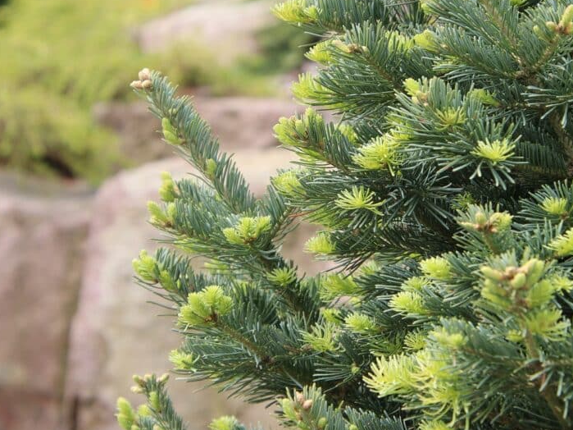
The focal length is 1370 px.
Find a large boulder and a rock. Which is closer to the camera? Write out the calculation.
Large boulder: pixel (210, 27), depth ≈ 468.6 cm
Rock: pixel (216, 111), depth ≈ 366.0 cm
Depths: 366.0 < 468.6
Closer to the camera: rock
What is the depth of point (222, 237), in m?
2.224
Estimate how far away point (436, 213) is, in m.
2.182
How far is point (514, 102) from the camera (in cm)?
214.3
